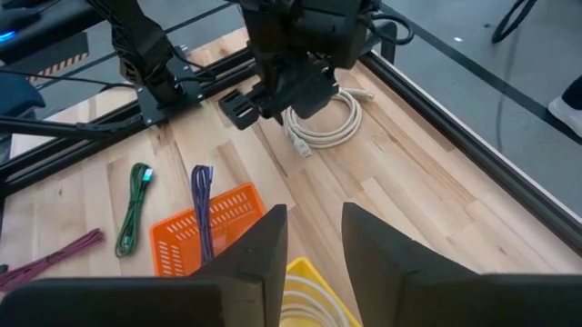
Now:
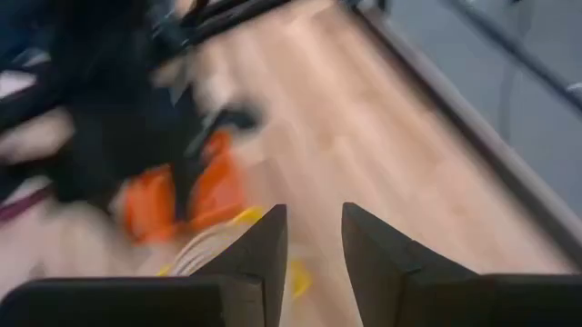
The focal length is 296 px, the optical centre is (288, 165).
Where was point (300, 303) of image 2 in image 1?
out of view
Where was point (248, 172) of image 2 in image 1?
hidden
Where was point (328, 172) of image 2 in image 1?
hidden
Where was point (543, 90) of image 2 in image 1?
[536, 121]
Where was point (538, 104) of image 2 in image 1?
[534, 135]
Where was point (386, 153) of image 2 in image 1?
[416, 194]
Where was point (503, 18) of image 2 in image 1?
[487, 58]
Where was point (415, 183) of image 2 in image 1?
[450, 223]
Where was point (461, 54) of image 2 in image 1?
[453, 92]
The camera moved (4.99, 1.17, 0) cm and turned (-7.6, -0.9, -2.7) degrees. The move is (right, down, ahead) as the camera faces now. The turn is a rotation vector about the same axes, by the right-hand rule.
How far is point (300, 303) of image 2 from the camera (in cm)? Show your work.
Same point in image 1: out of view, so can't triangulate
Estimated depth ≈ 35.3 cm
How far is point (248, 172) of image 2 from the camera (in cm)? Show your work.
Same point in image 1: hidden, so can't triangulate
Estimated depth ≈ 44.3 cm
